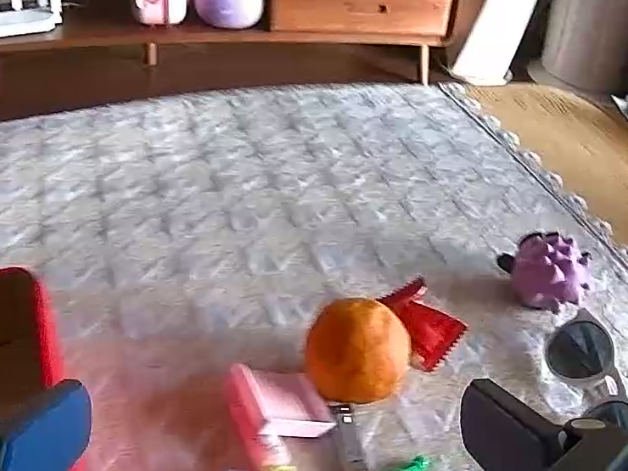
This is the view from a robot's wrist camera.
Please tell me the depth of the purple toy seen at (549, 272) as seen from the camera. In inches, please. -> The camera is 14.3 inches from the purple toy seen at (549, 272).
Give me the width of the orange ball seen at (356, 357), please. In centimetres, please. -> 5.2 centimetres
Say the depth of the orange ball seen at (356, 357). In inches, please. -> The camera is 11.7 inches from the orange ball seen at (356, 357).
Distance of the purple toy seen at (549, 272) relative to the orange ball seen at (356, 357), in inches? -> I'd say 5.8 inches.
